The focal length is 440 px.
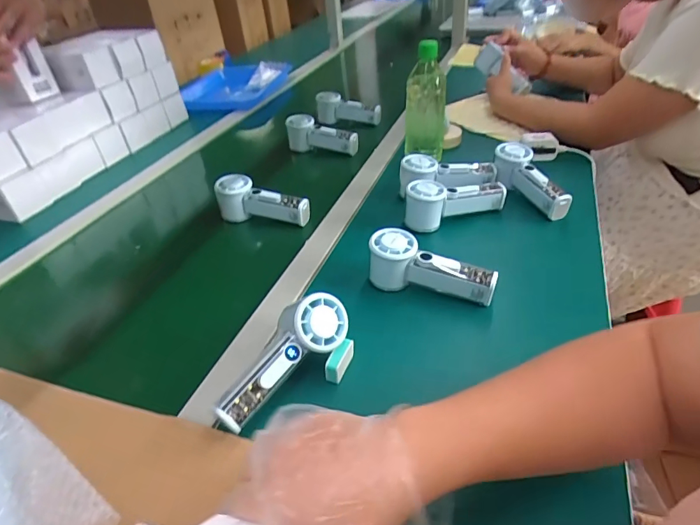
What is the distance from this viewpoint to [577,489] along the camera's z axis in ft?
1.094

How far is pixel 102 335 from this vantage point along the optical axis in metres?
1.320

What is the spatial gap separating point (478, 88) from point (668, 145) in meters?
0.567

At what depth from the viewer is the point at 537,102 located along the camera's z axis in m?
0.934

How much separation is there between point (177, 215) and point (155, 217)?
0.049m

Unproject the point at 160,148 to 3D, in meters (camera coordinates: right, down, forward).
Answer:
(-0.462, -0.280, 1.084)

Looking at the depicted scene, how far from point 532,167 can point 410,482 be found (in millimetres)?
558

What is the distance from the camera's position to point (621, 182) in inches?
34.80

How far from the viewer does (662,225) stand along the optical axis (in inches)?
32.58

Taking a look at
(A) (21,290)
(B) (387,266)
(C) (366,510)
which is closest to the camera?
(C) (366,510)

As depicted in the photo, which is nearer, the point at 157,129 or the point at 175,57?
the point at 157,129

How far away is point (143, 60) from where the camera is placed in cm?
97.0

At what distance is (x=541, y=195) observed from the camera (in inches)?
25.65

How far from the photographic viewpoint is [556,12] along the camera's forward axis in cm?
175.3

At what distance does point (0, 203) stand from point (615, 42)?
1.958m

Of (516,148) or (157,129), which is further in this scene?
(157,129)

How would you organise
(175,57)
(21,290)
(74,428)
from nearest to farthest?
1. (74,428)
2. (21,290)
3. (175,57)

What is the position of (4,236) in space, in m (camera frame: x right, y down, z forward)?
(-0.585, -0.045, 0.750)

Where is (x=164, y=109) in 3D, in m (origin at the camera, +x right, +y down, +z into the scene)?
(-0.439, -0.362, 1.048)

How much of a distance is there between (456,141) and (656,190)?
0.383m

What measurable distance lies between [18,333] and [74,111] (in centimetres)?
69.9

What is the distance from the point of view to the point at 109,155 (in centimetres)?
93.2

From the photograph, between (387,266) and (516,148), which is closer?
(387,266)
